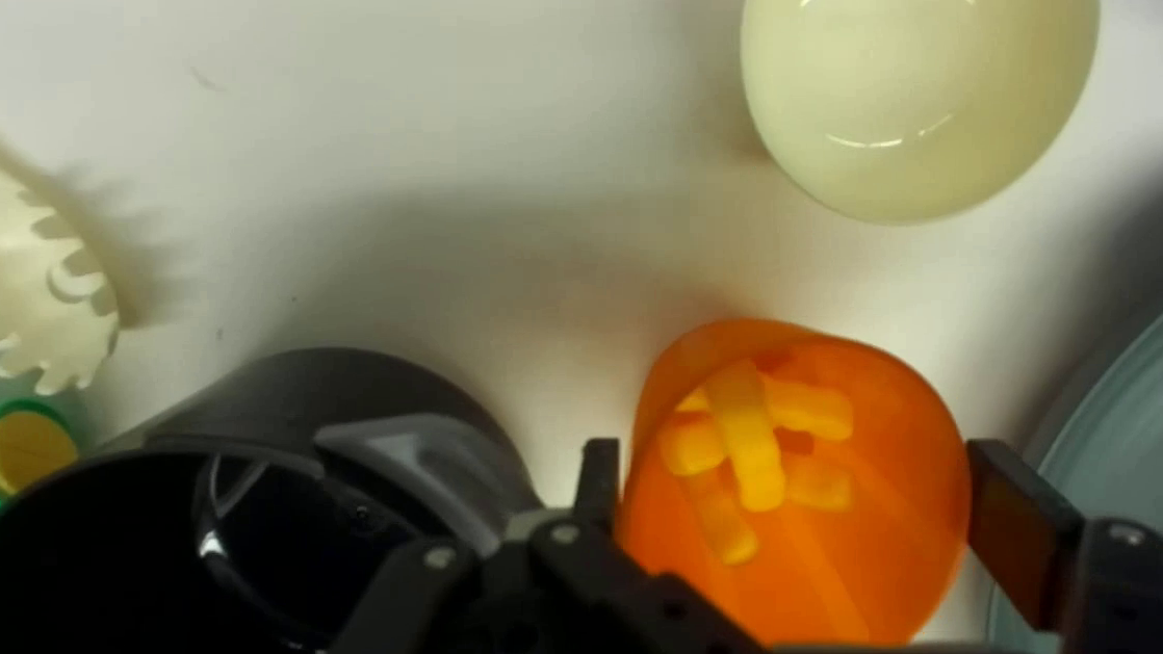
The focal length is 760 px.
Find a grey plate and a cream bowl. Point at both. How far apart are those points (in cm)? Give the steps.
Grey plate: at (1151, 438), depth ≈ 24.1 cm
Cream bowl: at (916, 115), depth ≈ 19.2 cm
Gap across the image ≈ 12.5 cm
Depth gap = 24.1 − 19.2 = 4.9 cm
Distance = √(gap across the image² + depth gap²) = √(12.5² + 4.9²) = 13.4 cm
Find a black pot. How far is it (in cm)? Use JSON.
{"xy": [327, 389], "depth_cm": 17.9}
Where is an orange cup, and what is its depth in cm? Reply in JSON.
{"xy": [868, 561], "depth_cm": 16.7}
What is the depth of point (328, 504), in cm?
22.8
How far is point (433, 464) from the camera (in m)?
0.15
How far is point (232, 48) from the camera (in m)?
0.19
